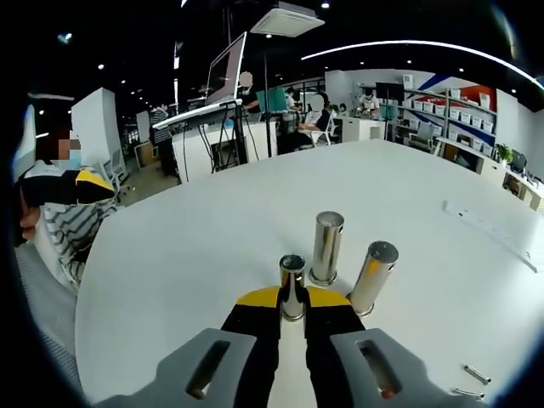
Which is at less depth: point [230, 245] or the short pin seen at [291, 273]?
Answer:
The short pin seen at [291, 273].
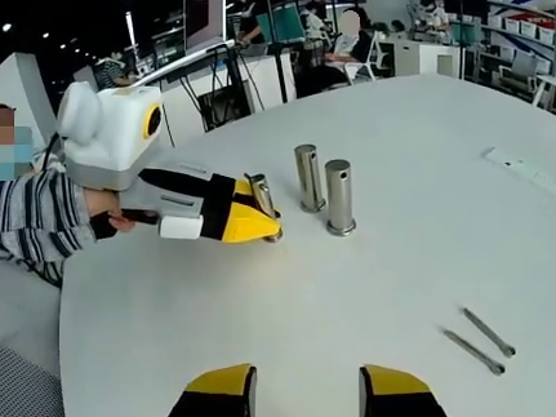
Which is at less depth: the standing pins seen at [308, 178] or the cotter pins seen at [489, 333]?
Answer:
The cotter pins.
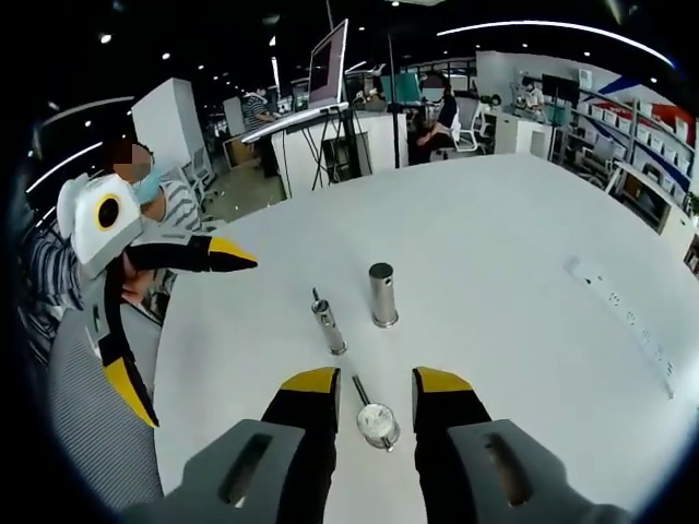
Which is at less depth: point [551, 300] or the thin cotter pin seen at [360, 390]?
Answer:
The thin cotter pin seen at [360, 390].
